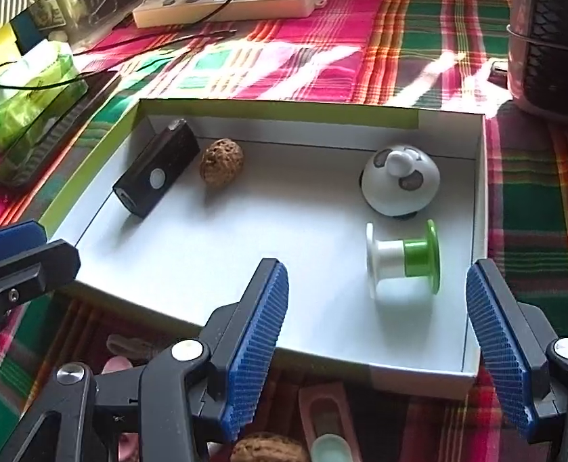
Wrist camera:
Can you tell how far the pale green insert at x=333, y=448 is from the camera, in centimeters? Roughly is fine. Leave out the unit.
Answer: 14
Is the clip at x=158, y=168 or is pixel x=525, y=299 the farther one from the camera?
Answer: clip at x=158, y=168
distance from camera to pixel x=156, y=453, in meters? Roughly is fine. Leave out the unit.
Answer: 0.06
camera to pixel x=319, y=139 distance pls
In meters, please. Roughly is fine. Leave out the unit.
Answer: 0.25
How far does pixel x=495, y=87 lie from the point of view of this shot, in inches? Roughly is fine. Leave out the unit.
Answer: 10
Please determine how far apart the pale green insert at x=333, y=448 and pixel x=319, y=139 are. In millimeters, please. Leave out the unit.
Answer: 180
